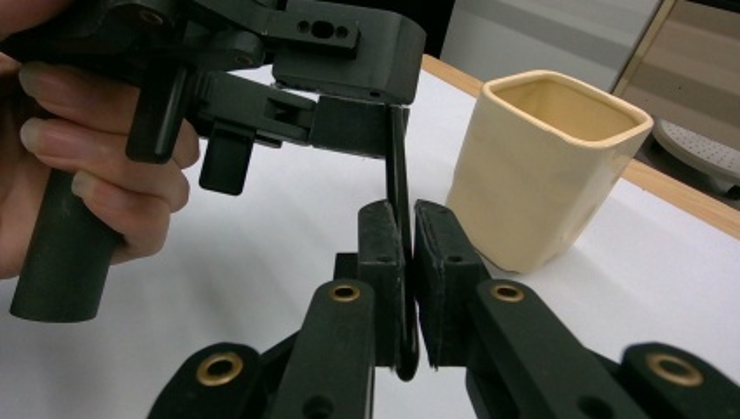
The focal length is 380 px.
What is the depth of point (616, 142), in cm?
19.1
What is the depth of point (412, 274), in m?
0.092
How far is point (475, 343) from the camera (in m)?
0.073
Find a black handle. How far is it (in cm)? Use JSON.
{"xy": [58, 295], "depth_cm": 13.7}
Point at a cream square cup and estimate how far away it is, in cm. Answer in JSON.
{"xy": [555, 135], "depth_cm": 19.2}
